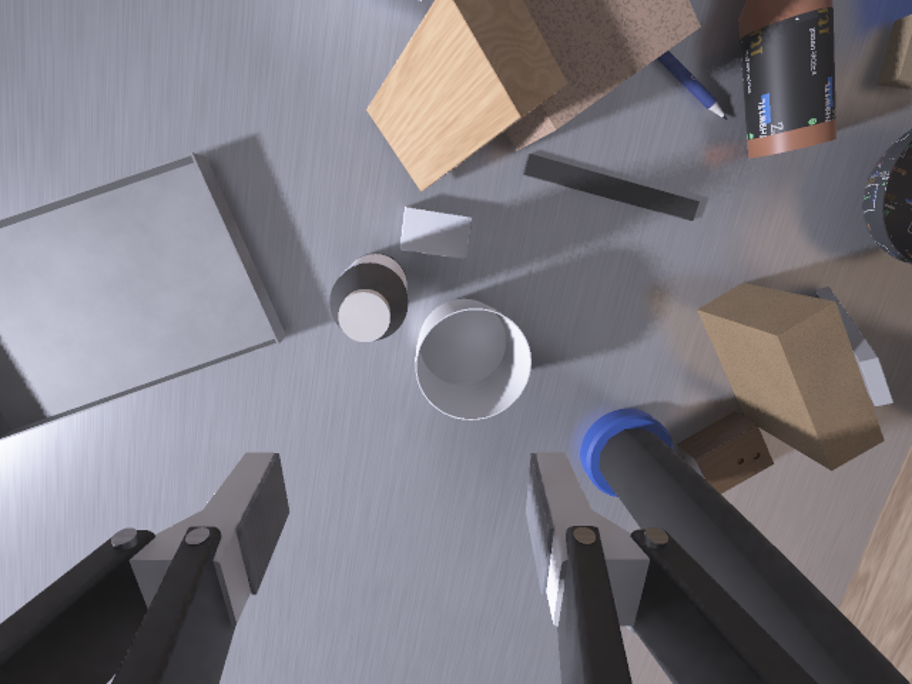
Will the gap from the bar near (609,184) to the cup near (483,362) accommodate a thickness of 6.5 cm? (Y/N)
Y

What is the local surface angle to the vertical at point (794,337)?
Approx. 89°

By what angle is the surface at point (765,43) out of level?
Approx. 63°

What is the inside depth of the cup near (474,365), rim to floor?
Approx. 6.9 cm

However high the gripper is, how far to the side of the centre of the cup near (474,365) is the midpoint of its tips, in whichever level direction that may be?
Approx. 6.9 cm

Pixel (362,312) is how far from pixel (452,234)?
Approx. 15.2 cm

